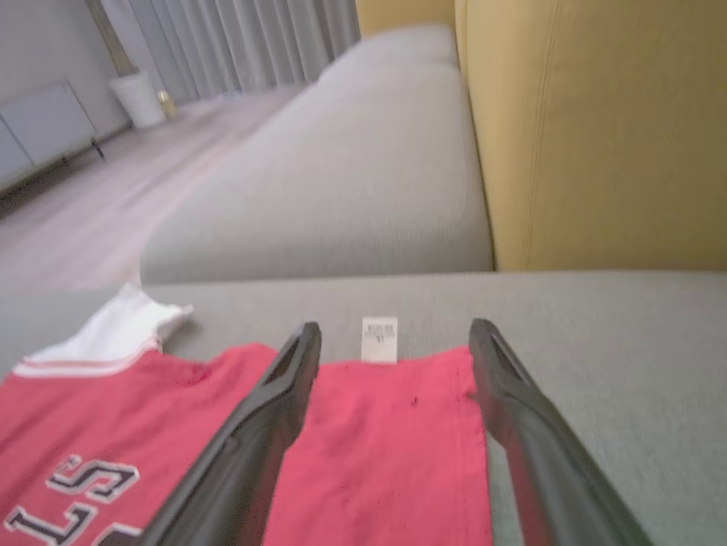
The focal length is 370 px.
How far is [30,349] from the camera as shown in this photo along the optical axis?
0.388m

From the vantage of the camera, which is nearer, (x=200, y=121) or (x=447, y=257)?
(x=447, y=257)

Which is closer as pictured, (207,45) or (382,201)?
(382,201)

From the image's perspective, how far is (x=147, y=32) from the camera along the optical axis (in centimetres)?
348.7

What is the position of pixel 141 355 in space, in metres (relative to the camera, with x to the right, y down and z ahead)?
(-0.180, 0.067, 0.309)

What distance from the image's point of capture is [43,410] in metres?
0.296

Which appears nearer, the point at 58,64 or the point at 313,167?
the point at 313,167

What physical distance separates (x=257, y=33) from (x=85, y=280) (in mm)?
2875

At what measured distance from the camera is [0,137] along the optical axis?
2026 millimetres

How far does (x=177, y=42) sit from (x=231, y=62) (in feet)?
1.611

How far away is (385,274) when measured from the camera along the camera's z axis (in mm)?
508

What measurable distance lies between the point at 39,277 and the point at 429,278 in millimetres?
1610

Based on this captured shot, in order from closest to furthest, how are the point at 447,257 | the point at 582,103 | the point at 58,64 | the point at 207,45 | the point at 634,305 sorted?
1. the point at 634,305
2. the point at 582,103
3. the point at 447,257
4. the point at 58,64
5. the point at 207,45

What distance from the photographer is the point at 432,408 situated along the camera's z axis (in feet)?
0.743

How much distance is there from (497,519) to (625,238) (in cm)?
33.5

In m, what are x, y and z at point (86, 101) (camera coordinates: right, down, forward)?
(-2.043, -1.266, 2.931)

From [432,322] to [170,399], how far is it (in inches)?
8.15

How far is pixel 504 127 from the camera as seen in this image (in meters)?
0.425

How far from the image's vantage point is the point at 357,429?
22.4 centimetres

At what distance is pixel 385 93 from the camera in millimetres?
1000

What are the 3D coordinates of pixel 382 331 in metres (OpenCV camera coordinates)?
(0.014, 0.043, 0.268)

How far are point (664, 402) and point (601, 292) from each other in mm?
120

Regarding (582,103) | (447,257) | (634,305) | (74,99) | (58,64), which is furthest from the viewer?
(58,64)
